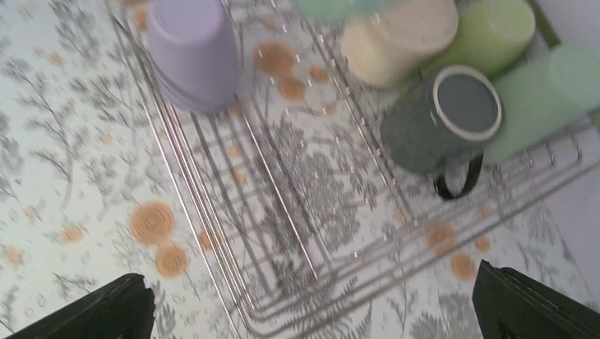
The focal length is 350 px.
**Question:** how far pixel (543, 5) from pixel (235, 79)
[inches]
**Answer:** approximately 13.0 in

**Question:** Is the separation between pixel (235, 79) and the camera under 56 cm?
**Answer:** yes

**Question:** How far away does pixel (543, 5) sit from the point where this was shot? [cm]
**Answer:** approximately 35.8 cm

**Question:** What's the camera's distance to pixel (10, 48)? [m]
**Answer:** approximately 0.353 m

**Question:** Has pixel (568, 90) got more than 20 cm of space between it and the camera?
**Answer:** yes

